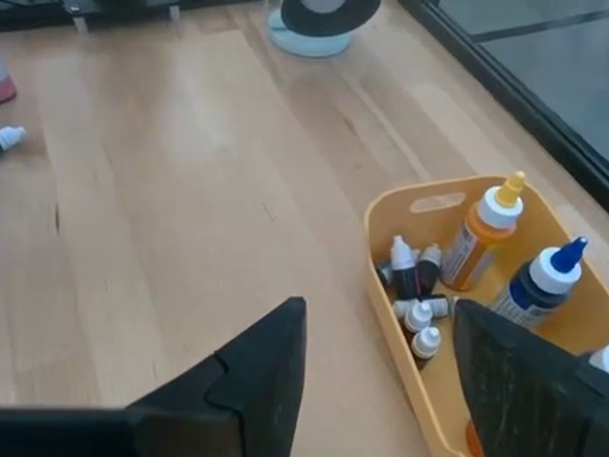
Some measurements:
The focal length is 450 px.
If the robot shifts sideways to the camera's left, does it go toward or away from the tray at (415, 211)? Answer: away from
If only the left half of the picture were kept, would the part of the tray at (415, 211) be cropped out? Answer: yes
